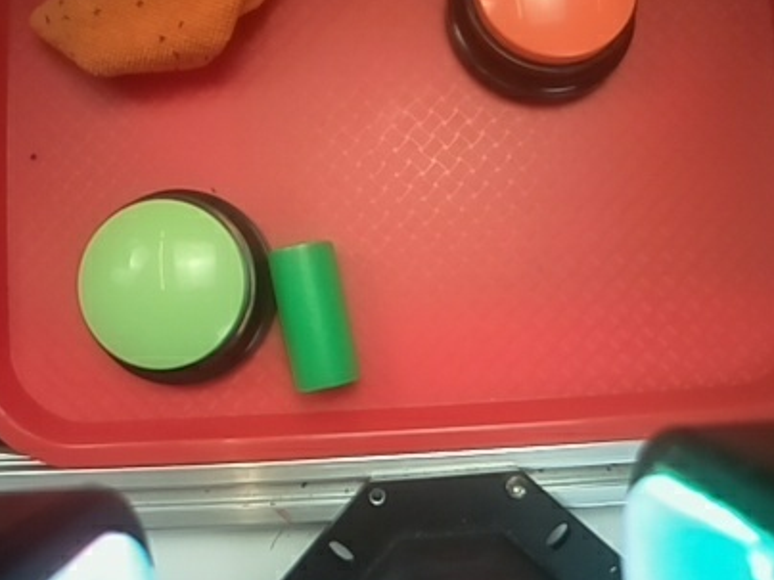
- Estimate how far from the lens the green button @ x=163, y=267 is. Use a full sentence.
- The camera sees the green button @ x=163, y=267 at a depth of 25.1 cm.
- how wide the green button @ x=163, y=267 is? Use a full sentence.
- The green button @ x=163, y=267 is approximately 6.9 cm in width.
